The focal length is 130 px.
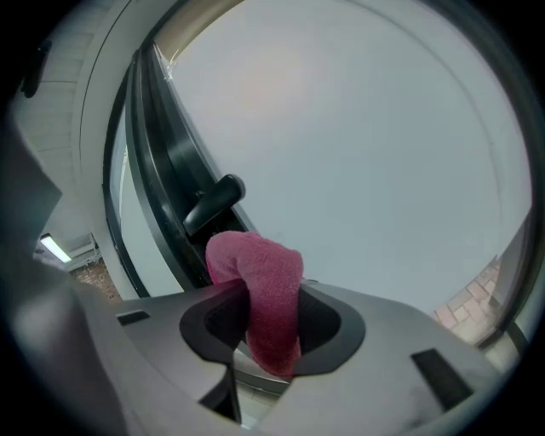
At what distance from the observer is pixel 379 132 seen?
0.381 feet

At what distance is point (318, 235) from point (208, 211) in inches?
5.20

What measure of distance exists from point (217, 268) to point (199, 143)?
200 millimetres

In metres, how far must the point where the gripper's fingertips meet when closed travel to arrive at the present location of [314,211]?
0.096

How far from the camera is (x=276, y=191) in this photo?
0.163m

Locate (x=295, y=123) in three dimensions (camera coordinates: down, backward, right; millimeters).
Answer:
(-116, -141, 28)

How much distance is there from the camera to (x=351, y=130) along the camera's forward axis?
4.95 inches

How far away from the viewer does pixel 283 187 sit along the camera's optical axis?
0.525 feet

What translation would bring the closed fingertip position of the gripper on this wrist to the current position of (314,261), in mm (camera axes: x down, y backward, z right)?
(11, -61, 64)

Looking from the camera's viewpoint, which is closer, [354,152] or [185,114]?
[354,152]

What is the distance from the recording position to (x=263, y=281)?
3.31 inches

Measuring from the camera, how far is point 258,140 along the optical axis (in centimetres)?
15.7

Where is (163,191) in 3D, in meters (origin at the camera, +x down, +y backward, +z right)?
(-0.041, -0.174, -0.185)

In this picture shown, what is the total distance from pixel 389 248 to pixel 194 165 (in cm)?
31.3

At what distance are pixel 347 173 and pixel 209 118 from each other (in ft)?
0.741

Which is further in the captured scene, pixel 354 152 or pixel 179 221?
pixel 179 221

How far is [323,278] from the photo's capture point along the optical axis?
16.8cm

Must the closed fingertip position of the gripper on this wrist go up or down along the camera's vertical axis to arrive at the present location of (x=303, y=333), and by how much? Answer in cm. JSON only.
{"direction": "down", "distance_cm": 3.4}

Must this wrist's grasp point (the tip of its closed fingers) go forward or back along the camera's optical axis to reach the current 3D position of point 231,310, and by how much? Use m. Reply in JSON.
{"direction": "back", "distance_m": 0.039}

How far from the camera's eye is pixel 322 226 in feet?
0.512

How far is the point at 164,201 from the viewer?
176mm

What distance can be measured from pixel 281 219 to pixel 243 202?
0.060 meters

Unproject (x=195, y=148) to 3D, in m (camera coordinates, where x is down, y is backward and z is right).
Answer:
(-0.110, -0.178, -0.128)

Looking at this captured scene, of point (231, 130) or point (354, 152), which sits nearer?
point (354, 152)

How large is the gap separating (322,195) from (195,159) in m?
0.201
